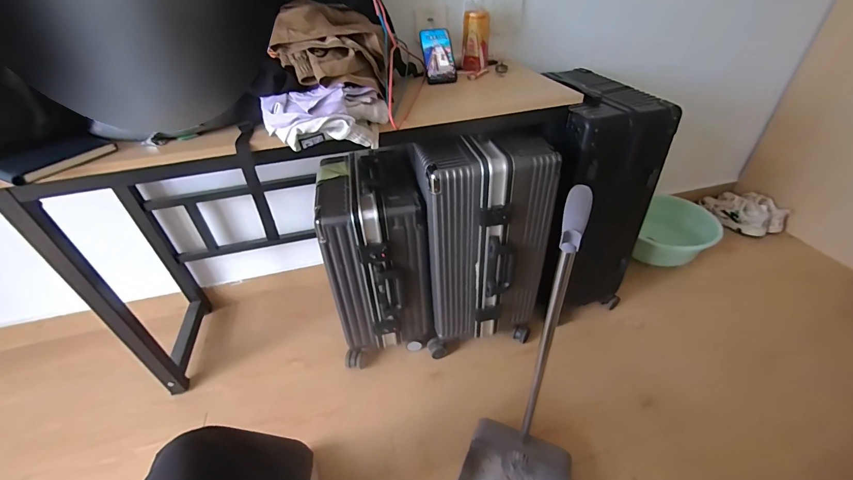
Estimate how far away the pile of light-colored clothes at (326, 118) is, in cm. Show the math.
Edge pixels: (262, 119), (387, 114)
Physical span across the line of sight ≈ 23.1 cm
Apparent span = √((387 - 262)² + (119 - 114)²) = 125 px
Focal length ≈ 360 px
Depth = focal length · physical span / apparent span = 360 · 23.1 / 125 = 66.5 cm
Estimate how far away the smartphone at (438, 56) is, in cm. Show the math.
Edge pixels: (433, 28), (443, 83)
Physical span across the line of sight ≈ 14.4 cm
Apparent span = √((443 - 433)² + (83 - 28)²) = 56 px
Depth = focal length · physical span / apparent span = 360 · 14.4 / 56 = 92.6 cm
